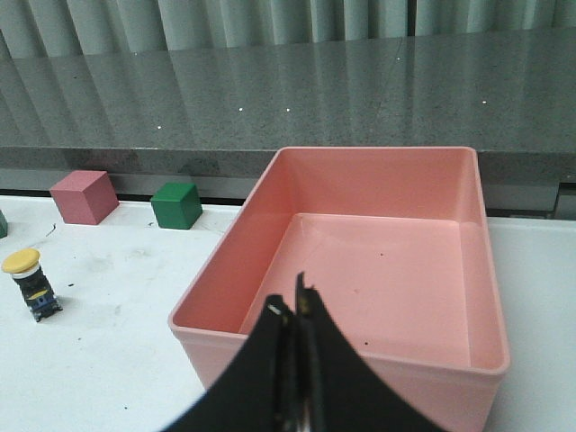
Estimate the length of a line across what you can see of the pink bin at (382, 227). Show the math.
Physical size ≈ 24.1 cm
Edges: (188, 289), (497, 289)
Apparent size = 497 − 188 = 309 px
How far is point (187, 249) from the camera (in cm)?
59.4
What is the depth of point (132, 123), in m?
0.749
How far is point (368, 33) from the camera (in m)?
1.115
